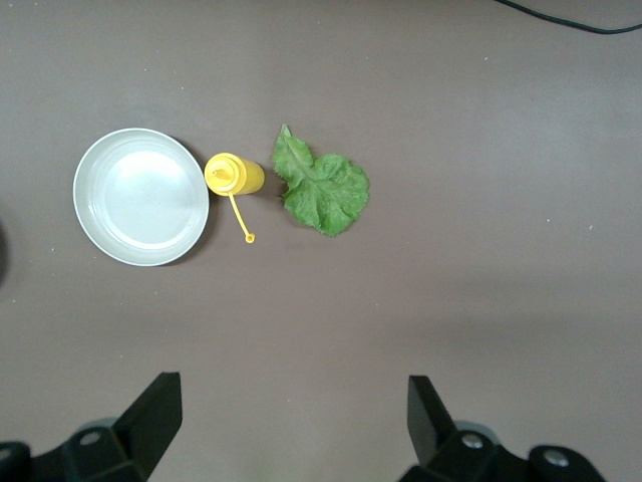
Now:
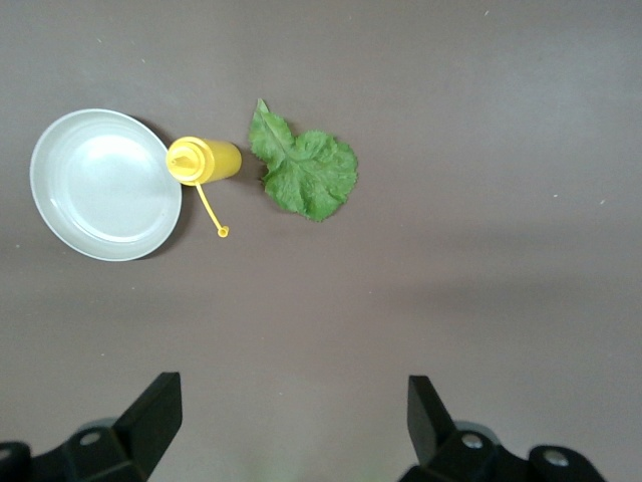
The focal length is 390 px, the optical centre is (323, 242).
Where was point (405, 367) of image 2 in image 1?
[408, 377]
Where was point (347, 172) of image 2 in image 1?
[360, 192]
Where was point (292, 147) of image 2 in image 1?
[311, 167]
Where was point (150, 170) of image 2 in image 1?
[181, 184]
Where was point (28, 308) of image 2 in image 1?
[56, 309]
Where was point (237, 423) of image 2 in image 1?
[245, 428]
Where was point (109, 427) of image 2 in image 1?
on the gripper
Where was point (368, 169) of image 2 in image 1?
[378, 190]
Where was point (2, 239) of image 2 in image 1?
[39, 242]
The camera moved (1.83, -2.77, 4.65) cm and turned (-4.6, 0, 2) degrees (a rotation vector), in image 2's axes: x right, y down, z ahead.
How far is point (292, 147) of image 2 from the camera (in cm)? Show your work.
In image 1: (311, 167)
Lens distortion: small
Corrected for the turn = (311, 167) rotated by (4.6, 0, -2) degrees = (308, 134)
Disparity in x = 308 − 292 = 16 px
Pixels from centre = 308 − 323 = -15 px
Depth = (focal length × move right − pixels from centre × move ahead) / disparity = (390 × 1.83 − (-15) × 4.65) / 16 = (713.7 − (-69.75)) / 16 = 783.45 / 16 = 49.0 cm
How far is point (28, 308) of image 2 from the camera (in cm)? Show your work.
In image 1: (56, 309)
Lens distortion: small
Corrected for the turn = (56, 309) rotated by (4.6, 0, -2) degrees = (61, 286)
Disparity in x = 61 − 28 = 33 px
Pixels from centre = 61 − 323 = -262 px
Depth = (focal length × move right − pixels from centre × move ahead) / disparity = (390 × 1.83 − (-262) × 4.65) / 33 = (713.7 − (-1218.3)) / 33 = 1932 / 33 = 58.5 cm
